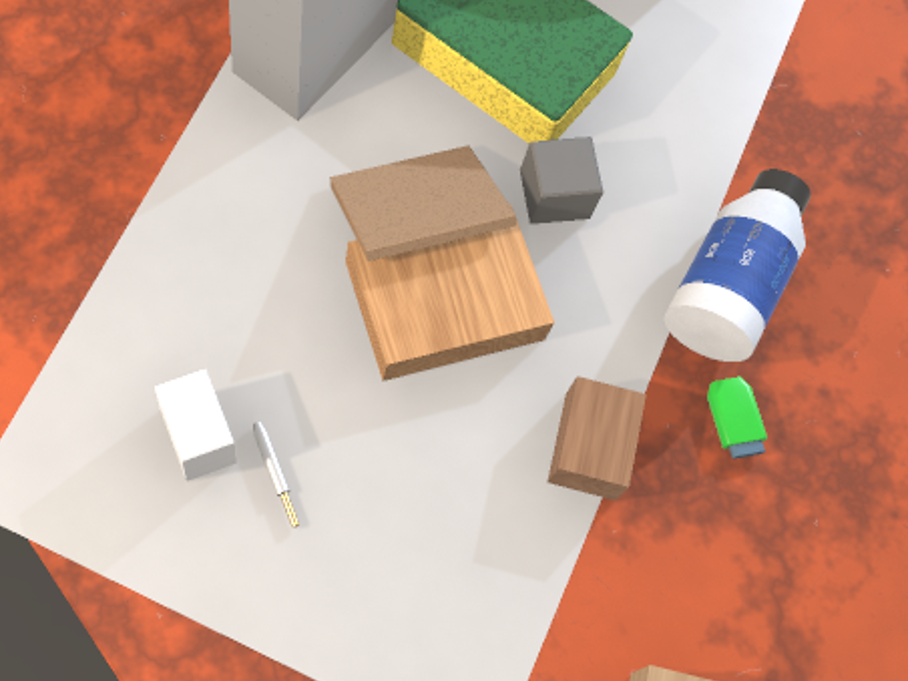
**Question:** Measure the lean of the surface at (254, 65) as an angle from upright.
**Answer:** 0 deg

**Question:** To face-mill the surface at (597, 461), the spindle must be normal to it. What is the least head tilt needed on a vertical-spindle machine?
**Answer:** 0 deg

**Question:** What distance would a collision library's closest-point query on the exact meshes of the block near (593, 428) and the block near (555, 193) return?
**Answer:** 98 mm

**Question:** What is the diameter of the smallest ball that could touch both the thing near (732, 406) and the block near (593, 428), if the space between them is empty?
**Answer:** 40 mm

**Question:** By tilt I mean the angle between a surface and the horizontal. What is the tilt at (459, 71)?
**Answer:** 90 deg

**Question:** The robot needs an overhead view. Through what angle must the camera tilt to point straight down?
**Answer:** 23 deg

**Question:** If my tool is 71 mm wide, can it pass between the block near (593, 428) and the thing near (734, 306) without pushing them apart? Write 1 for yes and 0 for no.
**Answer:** 0

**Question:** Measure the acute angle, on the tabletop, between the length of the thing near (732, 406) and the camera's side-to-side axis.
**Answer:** 77 deg

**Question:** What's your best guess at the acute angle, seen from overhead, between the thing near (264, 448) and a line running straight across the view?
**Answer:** 67 deg

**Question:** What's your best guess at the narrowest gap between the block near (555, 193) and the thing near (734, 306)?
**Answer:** 58 mm

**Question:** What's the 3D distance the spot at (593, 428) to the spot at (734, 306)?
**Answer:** 93 mm

